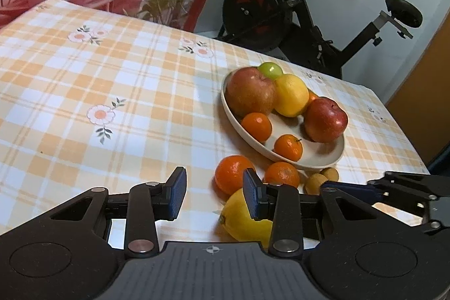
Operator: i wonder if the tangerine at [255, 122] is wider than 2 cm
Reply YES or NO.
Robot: YES
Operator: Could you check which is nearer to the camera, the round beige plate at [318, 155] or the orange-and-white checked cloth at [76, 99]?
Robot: the orange-and-white checked cloth
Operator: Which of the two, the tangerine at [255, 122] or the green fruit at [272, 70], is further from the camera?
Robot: the green fruit
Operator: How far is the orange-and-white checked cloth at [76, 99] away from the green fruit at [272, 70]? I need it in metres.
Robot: around 0.269 m
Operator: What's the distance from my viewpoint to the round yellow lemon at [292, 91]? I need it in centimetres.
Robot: around 31.5 cm
